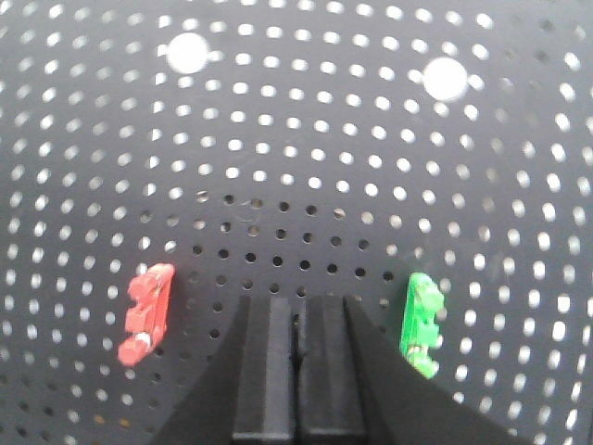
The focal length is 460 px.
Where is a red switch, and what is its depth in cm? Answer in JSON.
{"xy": [149, 289], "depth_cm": 24.9}
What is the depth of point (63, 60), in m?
0.276
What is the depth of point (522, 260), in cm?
25.9
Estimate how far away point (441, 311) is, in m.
0.263
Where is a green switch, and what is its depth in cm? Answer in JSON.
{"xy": [424, 301], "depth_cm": 22.9}
